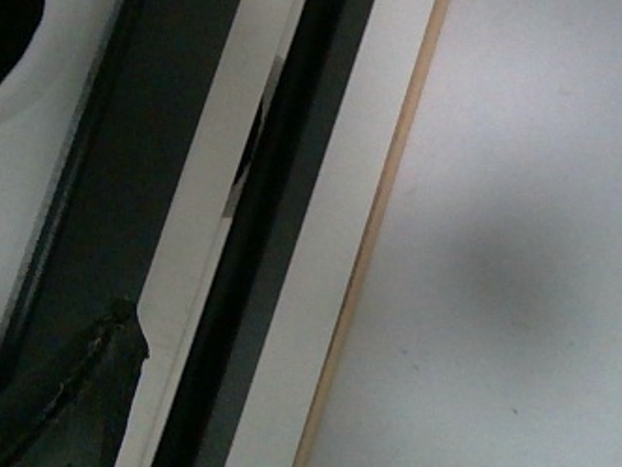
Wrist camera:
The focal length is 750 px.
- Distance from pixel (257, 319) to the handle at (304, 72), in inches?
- 1.6 in.
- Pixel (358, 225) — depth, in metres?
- 0.274 m.
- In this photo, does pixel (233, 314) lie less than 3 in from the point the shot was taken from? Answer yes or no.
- No.
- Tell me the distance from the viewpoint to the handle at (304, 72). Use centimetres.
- 12.2 cm.
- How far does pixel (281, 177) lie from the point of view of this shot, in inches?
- 4.8 in.
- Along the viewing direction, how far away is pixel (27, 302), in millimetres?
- 120 mm.
